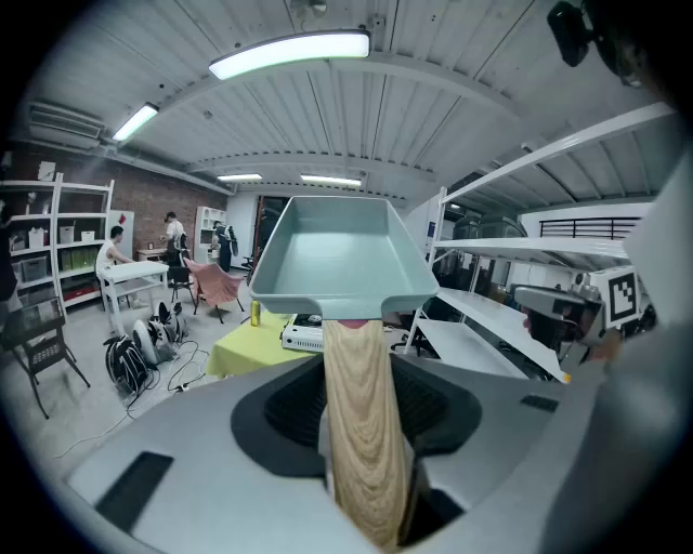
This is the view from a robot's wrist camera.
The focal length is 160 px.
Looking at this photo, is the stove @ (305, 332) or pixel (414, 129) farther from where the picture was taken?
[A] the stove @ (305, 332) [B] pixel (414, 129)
[B]

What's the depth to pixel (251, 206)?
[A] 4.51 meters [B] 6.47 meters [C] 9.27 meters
[A]

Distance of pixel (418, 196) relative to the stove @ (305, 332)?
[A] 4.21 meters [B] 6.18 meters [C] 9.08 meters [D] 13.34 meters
[A]

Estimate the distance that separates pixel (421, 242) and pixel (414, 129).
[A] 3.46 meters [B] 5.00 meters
[A]

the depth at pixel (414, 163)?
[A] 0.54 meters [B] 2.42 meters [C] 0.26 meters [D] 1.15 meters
[B]

